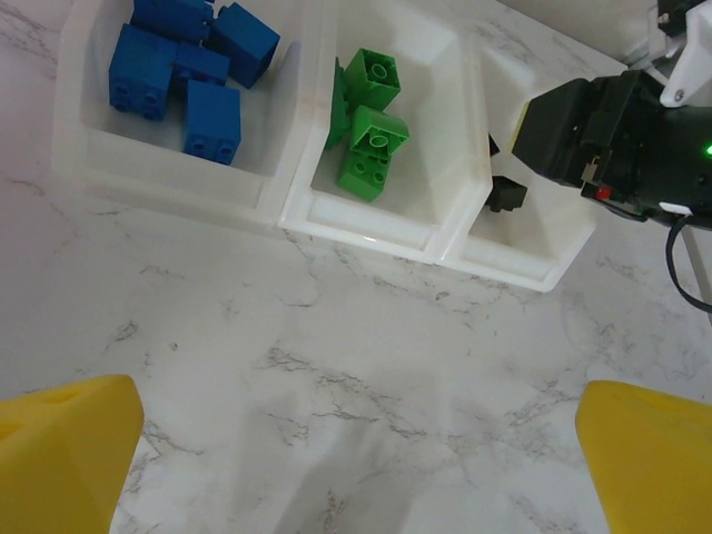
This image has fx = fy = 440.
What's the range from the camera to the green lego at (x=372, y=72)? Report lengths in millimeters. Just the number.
330
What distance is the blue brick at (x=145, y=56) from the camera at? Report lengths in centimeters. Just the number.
25.8
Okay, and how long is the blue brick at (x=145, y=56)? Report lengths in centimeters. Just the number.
4.8
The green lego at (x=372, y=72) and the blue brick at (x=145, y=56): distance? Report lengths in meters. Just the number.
0.158
